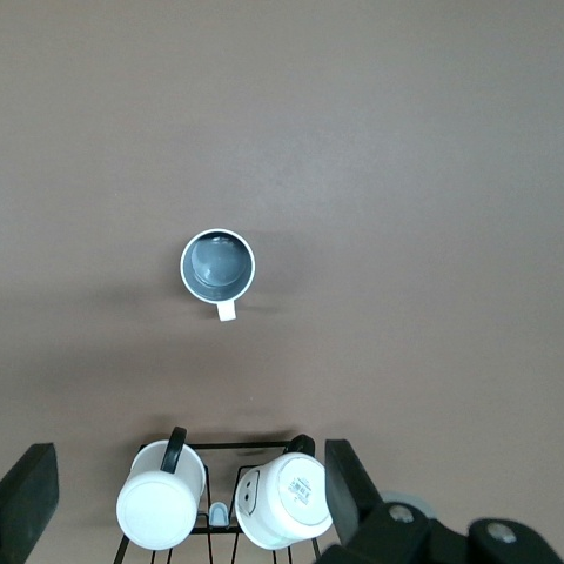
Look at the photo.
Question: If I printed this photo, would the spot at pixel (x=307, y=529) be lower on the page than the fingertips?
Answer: Yes.

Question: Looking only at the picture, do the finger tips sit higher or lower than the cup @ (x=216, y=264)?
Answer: Lower.

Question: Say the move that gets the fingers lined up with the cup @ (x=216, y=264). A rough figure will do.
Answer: Right: 1 cm; up: 3 cm.

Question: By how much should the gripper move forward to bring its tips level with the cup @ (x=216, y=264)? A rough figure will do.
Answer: Around 44 cm.

